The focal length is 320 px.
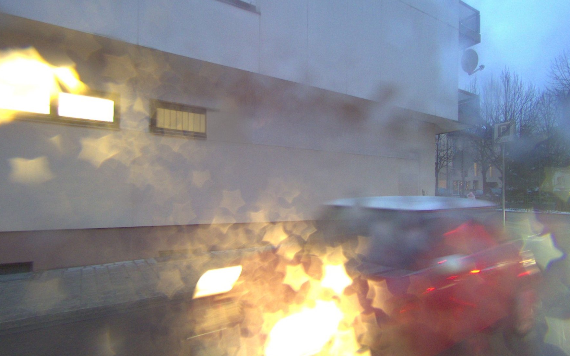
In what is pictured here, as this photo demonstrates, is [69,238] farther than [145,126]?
No

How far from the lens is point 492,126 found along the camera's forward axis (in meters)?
13.4

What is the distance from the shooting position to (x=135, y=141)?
637cm

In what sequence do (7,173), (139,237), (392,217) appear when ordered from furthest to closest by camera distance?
(139,237) → (7,173) → (392,217)

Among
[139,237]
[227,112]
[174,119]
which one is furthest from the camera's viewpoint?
[227,112]

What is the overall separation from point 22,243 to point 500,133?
51.1 ft

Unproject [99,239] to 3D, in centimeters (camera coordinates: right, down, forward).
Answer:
(-354, 113, 602)

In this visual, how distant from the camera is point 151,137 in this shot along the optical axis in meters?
6.55

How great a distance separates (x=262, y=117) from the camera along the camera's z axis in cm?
798

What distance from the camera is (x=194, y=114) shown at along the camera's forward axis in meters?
7.15

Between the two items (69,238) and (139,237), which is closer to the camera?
(69,238)

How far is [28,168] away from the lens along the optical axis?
17.9ft

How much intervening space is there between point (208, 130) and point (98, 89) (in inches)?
89.2

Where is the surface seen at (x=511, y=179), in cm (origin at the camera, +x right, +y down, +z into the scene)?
(2195, 21, 3130)

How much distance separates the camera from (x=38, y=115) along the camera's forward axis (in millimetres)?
5591

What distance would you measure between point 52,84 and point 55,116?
1.79 ft

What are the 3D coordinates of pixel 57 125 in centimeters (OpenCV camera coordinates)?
(-406, -90, 567)

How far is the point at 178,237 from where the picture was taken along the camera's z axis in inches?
267

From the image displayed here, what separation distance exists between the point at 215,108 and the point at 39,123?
3.31m

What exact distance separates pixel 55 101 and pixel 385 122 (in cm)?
873

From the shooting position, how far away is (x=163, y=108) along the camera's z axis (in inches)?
267

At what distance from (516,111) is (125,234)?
14213 mm

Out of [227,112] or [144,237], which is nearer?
[144,237]
